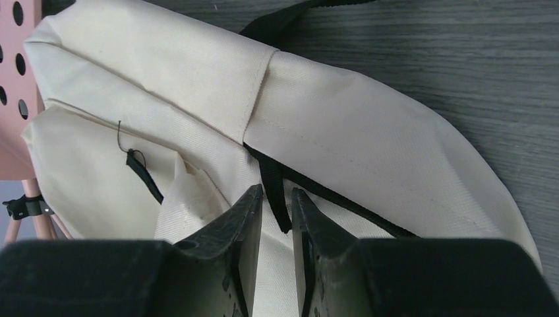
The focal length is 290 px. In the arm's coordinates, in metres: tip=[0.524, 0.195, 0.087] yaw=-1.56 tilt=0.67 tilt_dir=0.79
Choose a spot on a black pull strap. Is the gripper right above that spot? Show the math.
Black pull strap: pixel (266, 28)
Where the gripper would land: (275, 191)
Error right in the picture: about -0.033 m
Error up in the picture: about 0.079 m
Picture right, in the arm's axes = (cos(yaw), sin(yaw)) = (cos(-1.56), sin(-1.56)) = (0.011, -1.000)
Picture up, in the arm's axes = (-sin(yaw), cos(yaw)) = (1.000, 0.011)
Move = error right * picture right + error up * picture up = -0.033 * (0.011, -1.000) + 0.079 * (1.000, 0.011) = (0.079, 0.034) m
New position = tip + move = (0.524, 0.195) + (0.079, 0.034) = (0.603, 0.229) m
Length of the move = sqrt(0.079^2 + 0.034^2) = 0.086 m
Lined up (within 0.02 m)? 0.086 >= 0.02, so no
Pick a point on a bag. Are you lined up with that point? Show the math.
Bag: pixel (179, 100)
Where the gripper would land: (275, 191)
Error right in the picture: about -0.064 m
Error up in the picture: about 0.041 m
Picture right, in the arm's axes = (cos(yaw), sin(yaw)) = (cos(-1.56), sin(-1.56)) = (0.011, -1.000)
Picture up, in the arm's axes = (-sin(yaw), cos(yaw)) = (1.000, 0.011)
Move = error right * picture right + error up * picture up = -0.064 * (0.011, -1.000) + 0.041 * (1.000, 0.011) = (0.040, 0.064) m
New position = tip + move = (0.524, 0.195) + (0.040, 0.064) = (0.564, 0.259) m
Length of the move = sqrt(0.040^2 + 0.064^2) = 0.075 m
Lined up (within 0.02 m)? 0.075 >= 0.02, so no
